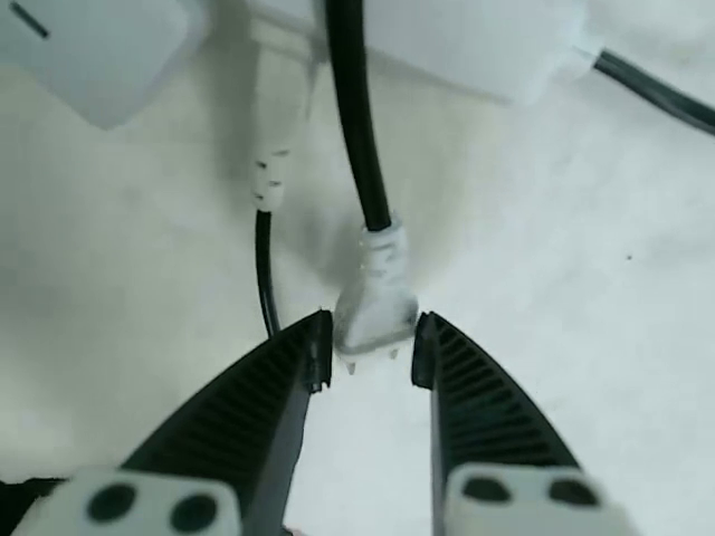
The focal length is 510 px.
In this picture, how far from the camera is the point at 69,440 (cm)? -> 17.3 cm
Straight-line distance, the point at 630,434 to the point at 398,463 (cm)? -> 7.2 cm
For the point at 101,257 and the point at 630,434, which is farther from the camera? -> the point at 630,434
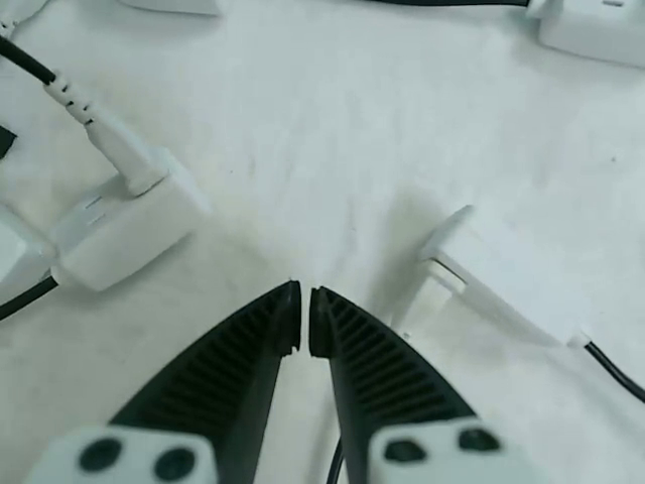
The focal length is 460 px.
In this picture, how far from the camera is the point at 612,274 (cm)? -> 16.0 cm
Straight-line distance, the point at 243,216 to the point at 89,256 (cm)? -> 5.6 cm
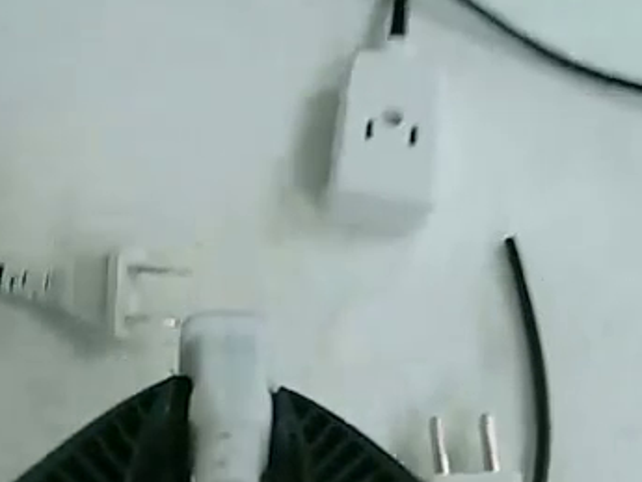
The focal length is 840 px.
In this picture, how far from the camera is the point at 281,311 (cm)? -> 23.2 cm
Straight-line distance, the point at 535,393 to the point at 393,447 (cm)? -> 4.1 cm
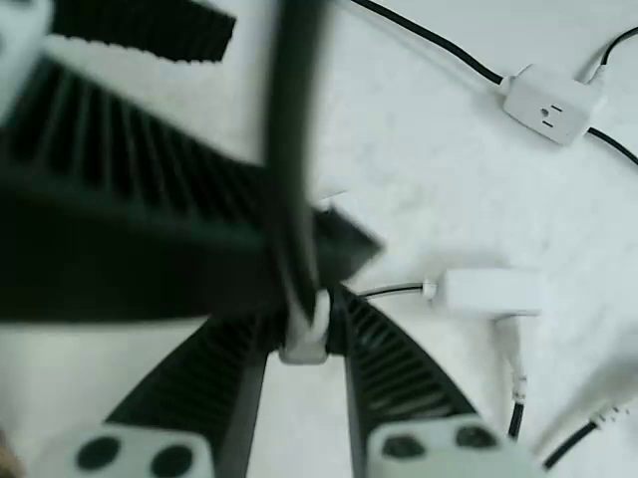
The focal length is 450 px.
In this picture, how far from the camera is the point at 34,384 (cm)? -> 22.2 cm
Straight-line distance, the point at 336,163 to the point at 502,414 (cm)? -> 16.0 cm
